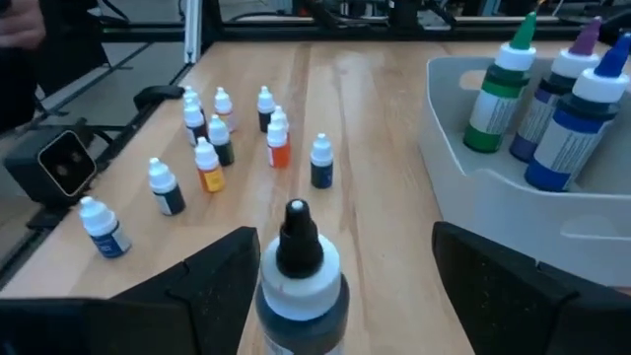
Give the lateral move that would center the gripper on the purple-tipped bottle seen at 577,58. In inches, please. Use signs: + is left.
-7.3

How far is the blue-capped bottle seen at 588,107 displaced vertically from the end effector's aim, in the end effector frame, in inches? Positive means down.
-1.0

Tell me whether the blue-capped bottle seen at 588,107 is left or right of the end effector.
right

In the direction the gripper is pointing, how far off is the blue-capped bottle seen at 588,107, in inches?
5.0

Point the gripper at the purple-tipped bottle seen at 577,58: going by the camera picture, up or down?
up

